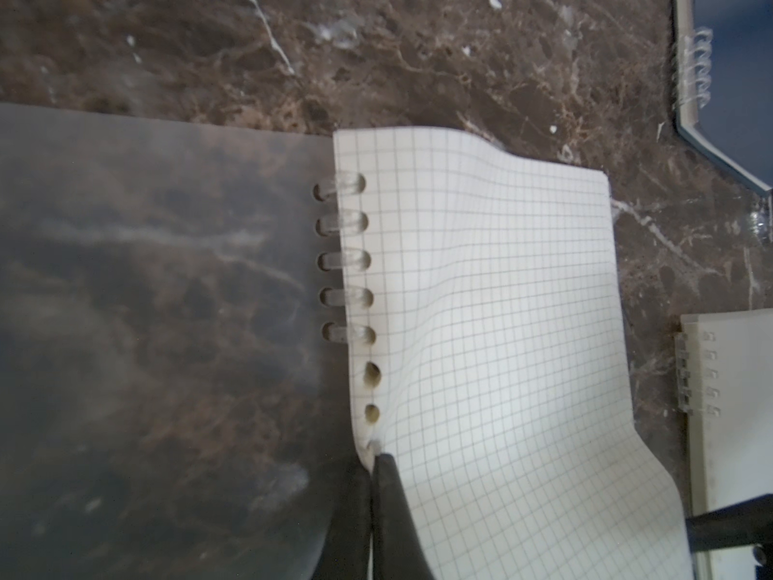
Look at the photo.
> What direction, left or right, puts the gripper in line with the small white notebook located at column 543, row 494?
Right.
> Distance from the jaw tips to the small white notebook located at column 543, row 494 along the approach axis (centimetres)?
1.4 centimetres.
